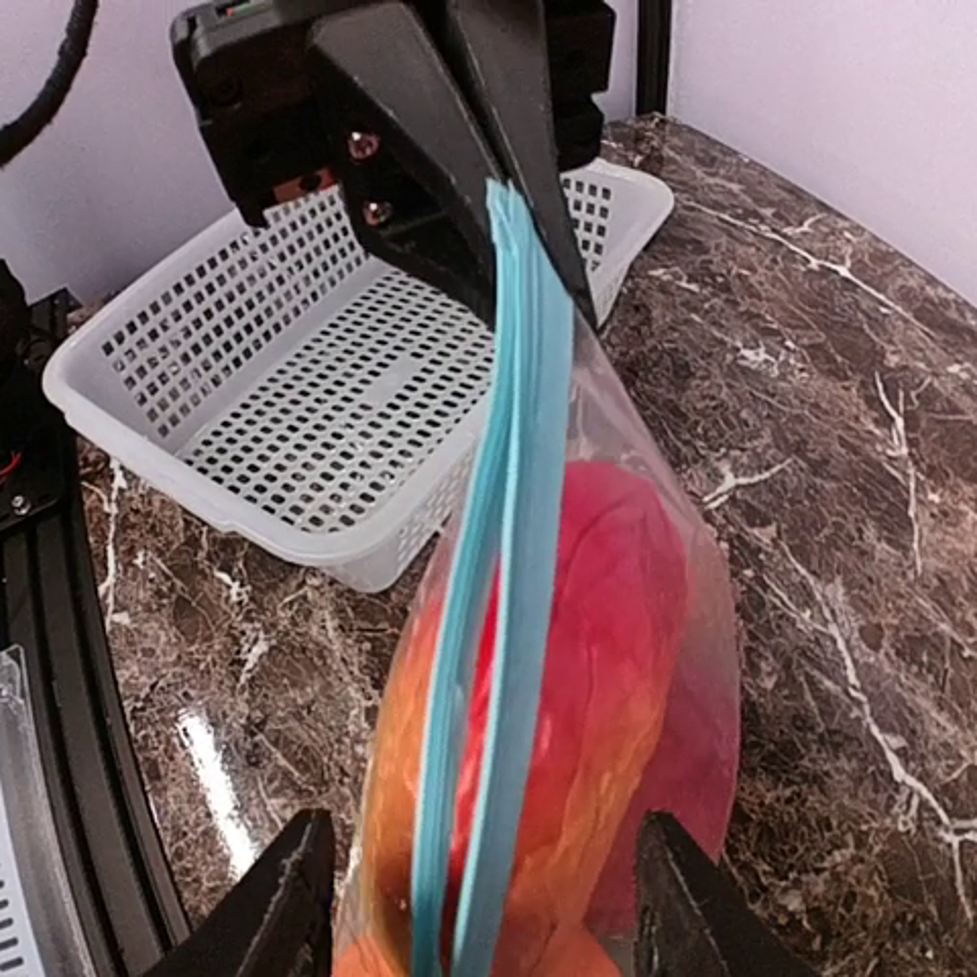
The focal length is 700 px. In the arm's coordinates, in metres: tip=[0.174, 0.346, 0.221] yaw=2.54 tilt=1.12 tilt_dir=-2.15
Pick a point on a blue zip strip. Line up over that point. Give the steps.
Blue zip strip: at (501, 507)
Where the gripper would land: (484, 843)
Error right in the image ≈ 0.003 m
Error up in the image ≈ 0.045 m
Image right, in the arm's axes = (cos(yaw), sin(yaw)) = (cos(2.54), sin(2.54)) = (-0.824, 0.566)
Image up, in the arm's axes = (-sin(yaw), cos(yaw)) = (-0.566, -0.824)
Move = error right × image right + error up × image up = 0.003 × (-0.824, 0.566) + 0.045 × (-0.566, -0.824) = (-0.028, -0.035) m
Target = tip + move = (0.174, 0.346) + (-0.028, -0.035) = (0.146, 0.311) m
Distance to move = √((-0.028)² + (-0.035)²) = 0.045 m
Lined up before moving (within 0.02 m)? 0.045 ≥ 0.02, so no
